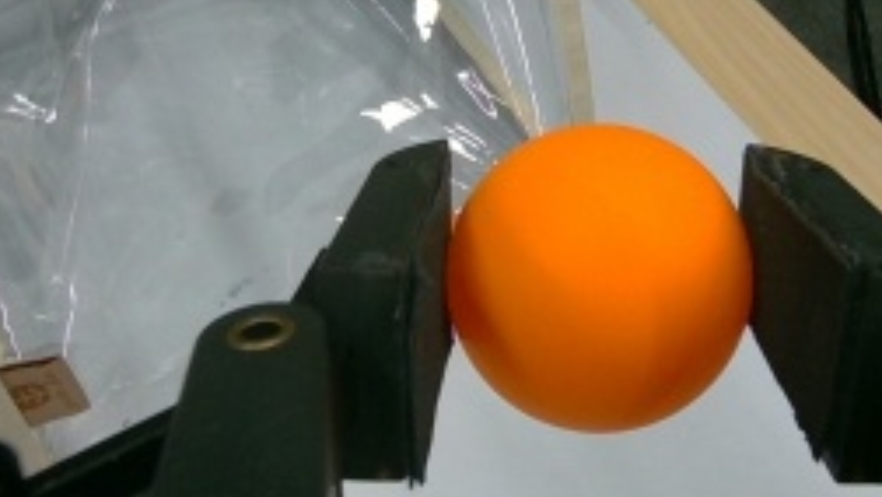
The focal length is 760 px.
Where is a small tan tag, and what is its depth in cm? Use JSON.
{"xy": [43, 386], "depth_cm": 24.0}
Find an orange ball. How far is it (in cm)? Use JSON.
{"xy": [600, 257], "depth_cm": 8.4}
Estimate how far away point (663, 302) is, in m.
0.08
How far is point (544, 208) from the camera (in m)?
0.09
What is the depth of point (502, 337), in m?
0.09
